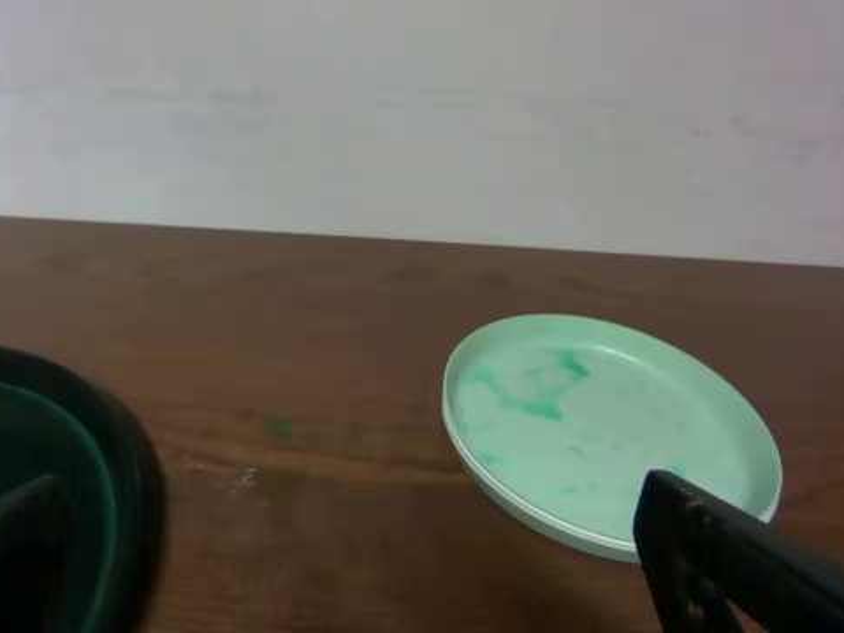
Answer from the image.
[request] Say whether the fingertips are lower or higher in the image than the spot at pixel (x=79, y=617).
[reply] The fingertips are higher in the image.
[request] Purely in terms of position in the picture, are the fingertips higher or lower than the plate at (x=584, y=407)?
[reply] The fingertips are lower in the picture.
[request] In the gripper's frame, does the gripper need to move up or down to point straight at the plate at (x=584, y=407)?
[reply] It's down.
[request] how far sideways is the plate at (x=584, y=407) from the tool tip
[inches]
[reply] Something like 6.0 in to the right.
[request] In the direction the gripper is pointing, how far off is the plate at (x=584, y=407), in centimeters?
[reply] Approx. 23.6 cm.
